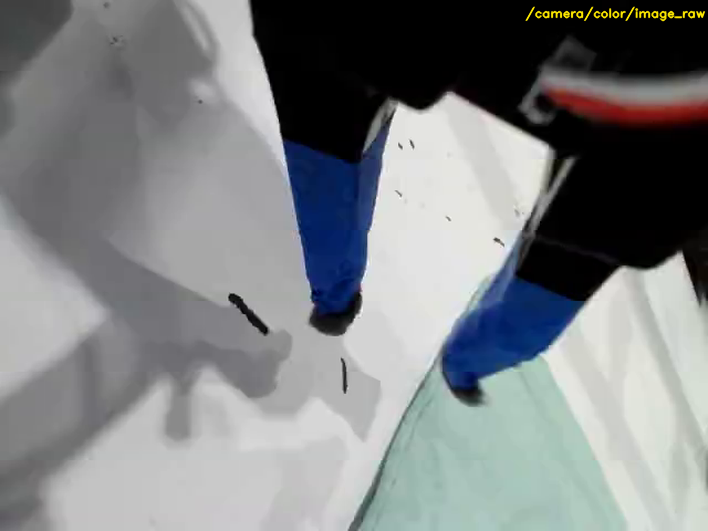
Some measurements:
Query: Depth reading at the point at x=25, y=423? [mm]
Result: 145
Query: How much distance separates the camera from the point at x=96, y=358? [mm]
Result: 161
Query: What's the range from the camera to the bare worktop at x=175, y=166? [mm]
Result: 193
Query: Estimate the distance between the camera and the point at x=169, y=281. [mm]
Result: 182
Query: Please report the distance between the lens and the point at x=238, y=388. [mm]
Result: 192
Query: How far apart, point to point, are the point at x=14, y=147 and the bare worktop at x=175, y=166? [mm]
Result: 49
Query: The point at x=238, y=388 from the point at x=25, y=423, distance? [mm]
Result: 66
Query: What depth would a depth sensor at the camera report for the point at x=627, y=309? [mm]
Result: 503
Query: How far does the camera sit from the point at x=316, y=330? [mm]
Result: 224
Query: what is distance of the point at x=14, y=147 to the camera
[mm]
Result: 157
